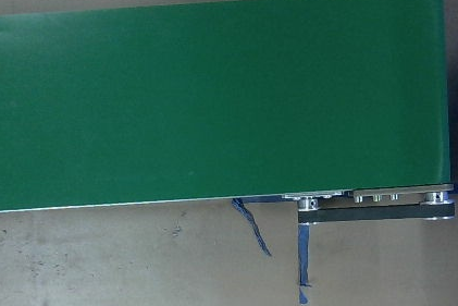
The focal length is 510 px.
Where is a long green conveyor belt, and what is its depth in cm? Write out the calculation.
Location: (317, 92)
Endpoints: (169, 5), (182, 199)
Size in pixels = √((182 − 169)² + (199 − 5)²) = 194 px
Real size ≈ 14.8 cm
Distance = focal length × real size / size in pixels = 510 × 14.8 / 194 = 38.9 cm
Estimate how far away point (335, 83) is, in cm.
39.2
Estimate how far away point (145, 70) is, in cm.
39.1
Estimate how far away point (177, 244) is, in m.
0.472
